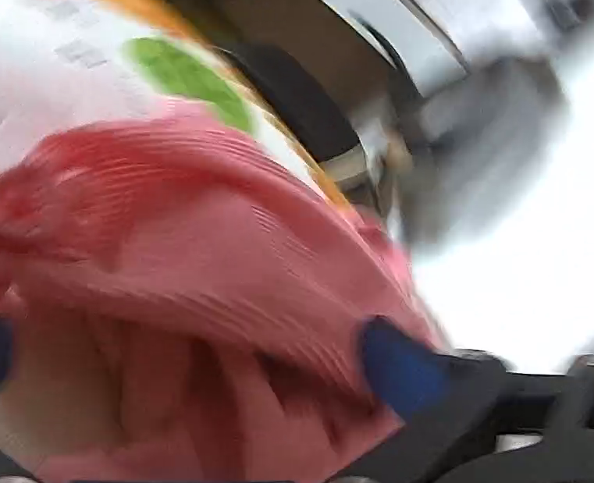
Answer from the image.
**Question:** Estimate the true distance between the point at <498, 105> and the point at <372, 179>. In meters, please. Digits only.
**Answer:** 0.376

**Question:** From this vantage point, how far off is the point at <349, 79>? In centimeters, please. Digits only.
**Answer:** 201.3

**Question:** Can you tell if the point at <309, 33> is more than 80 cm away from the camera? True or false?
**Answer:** true

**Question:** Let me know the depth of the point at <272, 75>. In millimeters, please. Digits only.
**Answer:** 1175

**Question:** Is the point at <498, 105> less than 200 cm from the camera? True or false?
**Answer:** true

